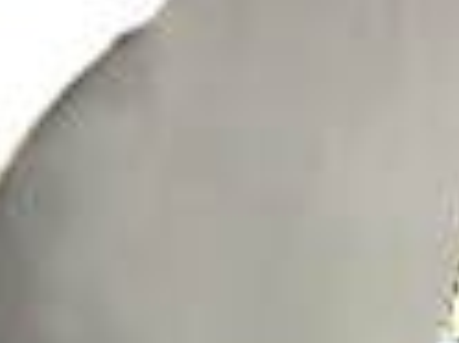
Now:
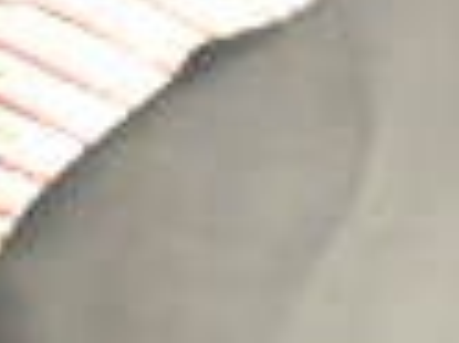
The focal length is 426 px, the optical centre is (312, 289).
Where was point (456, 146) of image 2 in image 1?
[188, 105]
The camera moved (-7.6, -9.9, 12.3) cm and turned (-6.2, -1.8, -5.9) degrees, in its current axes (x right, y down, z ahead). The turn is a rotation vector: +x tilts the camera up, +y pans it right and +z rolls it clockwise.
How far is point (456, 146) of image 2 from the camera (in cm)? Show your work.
In image 1: (188, 105)
Lens distortion: too large to triangulate
Depth by eye: about 7.8 cm
